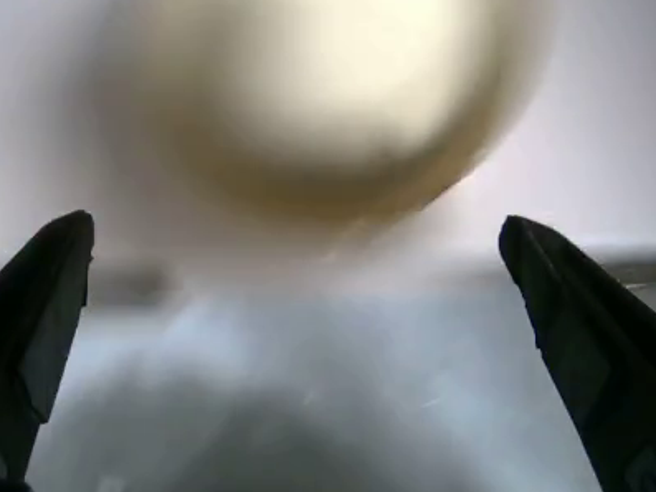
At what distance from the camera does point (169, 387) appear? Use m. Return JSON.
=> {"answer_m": 0.638}
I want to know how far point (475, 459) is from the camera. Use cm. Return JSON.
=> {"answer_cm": 59.5}
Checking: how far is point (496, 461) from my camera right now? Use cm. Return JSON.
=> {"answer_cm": 59.3}
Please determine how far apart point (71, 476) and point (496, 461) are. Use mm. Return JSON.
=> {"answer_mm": 506}
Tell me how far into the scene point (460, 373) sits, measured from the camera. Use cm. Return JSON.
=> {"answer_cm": 59.9}
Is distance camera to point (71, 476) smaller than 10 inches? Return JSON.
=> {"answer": false}
